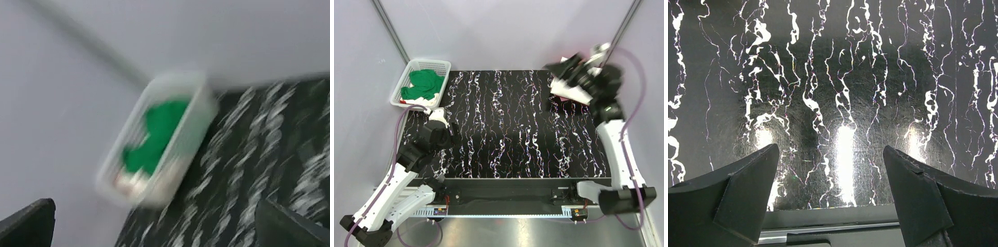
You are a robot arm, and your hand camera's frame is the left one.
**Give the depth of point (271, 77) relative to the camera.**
79.4cm

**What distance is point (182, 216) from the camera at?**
76.4cm

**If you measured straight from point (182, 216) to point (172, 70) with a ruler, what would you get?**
39.1cm

